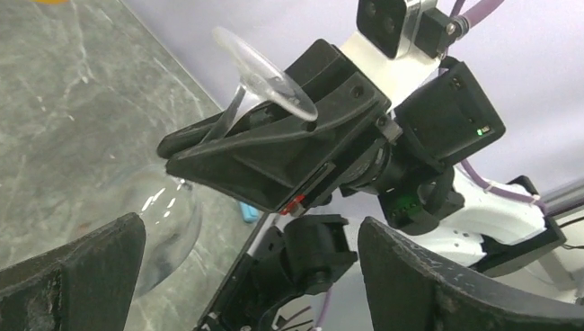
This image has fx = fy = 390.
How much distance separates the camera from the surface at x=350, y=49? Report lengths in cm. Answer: About 25.2 cm
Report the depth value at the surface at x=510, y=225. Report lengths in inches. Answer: About 16.6 in
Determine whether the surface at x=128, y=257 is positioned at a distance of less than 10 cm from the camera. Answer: Nope
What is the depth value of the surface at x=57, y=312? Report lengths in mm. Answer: About 83 mm
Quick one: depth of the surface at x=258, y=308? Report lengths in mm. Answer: About 485 mm
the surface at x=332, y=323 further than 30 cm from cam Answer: Yep
